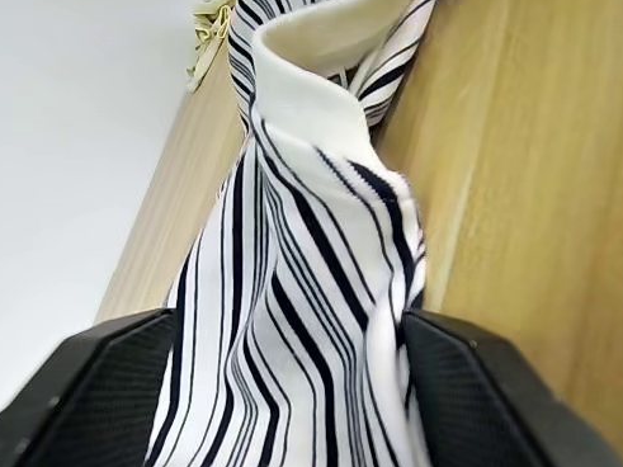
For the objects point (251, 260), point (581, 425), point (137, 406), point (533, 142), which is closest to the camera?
point (581, 425)

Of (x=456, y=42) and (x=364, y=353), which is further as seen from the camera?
(x=456, y=42)

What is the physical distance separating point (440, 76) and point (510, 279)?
0.08 m

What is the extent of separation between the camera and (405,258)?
105 mm

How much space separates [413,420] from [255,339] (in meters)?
0.06

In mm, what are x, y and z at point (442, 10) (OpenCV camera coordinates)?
(46, -79, 151)

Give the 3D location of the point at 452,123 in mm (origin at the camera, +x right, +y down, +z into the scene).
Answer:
(44, -34, 130)

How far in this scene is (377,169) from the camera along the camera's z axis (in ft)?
0.35

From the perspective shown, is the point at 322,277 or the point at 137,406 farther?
the point at 322,277

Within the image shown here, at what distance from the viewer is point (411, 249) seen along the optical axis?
0.10 metres

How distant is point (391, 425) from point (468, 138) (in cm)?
8.6

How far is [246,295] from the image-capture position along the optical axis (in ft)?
0.54

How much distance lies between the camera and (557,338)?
0.08m

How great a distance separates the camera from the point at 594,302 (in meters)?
0.08

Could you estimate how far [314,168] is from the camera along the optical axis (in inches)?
4.34

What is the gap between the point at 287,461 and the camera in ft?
0.34

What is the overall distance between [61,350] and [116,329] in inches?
0.42
